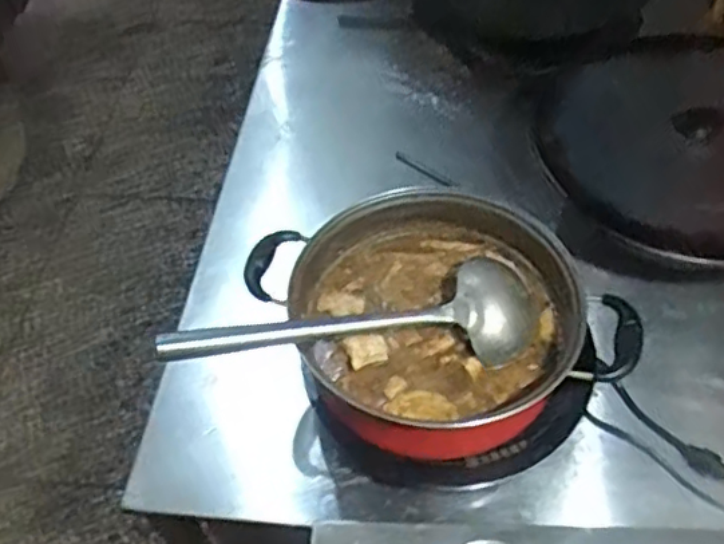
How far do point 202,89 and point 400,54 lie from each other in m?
1.337

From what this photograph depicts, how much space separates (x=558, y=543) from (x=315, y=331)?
0.269 m

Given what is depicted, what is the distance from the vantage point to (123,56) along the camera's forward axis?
2328 millimetres

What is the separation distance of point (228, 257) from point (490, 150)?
401 mm

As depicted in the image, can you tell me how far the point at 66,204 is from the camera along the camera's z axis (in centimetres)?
201.1

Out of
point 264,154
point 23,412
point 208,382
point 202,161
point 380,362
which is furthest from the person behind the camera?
point 202,161

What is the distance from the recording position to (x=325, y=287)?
0.757 meters

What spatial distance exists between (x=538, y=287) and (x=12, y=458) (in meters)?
1.292

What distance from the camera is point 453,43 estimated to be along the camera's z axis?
3.768 ft

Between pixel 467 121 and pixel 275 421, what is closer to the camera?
pixel 275 421

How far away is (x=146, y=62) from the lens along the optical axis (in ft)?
7.683

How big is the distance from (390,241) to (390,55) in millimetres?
491

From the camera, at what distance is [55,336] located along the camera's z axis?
5.903 ft

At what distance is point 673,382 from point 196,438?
503mm

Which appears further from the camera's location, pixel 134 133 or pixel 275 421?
pixel 134 133

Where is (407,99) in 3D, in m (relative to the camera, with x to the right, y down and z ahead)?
(0.066, -0.249, 1.105)

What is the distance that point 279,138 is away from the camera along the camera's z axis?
1.056m

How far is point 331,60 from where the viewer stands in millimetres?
1185

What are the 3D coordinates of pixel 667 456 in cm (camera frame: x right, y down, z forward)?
(29.1, 17.5, 72.7)

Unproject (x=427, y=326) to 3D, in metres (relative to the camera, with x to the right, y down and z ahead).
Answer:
(0.061, 0.050, 0.704)

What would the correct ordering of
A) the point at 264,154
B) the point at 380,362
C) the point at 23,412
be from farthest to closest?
the point at 23,412 > the point at 264,154 > the point at 380,362

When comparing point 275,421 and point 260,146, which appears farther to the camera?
point 260,146

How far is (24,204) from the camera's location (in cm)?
199.2
